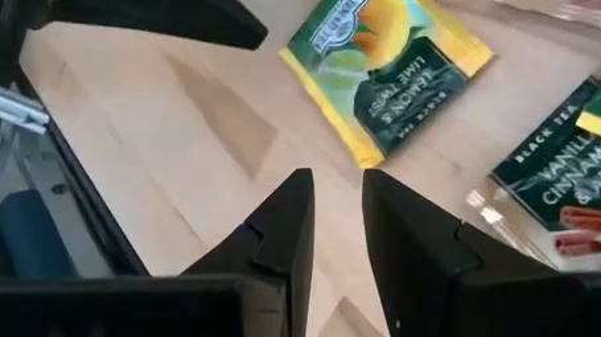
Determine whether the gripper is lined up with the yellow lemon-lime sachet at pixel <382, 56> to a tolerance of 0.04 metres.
Yes
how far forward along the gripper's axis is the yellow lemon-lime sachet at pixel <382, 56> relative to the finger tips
Something like 7.2 centimetres.
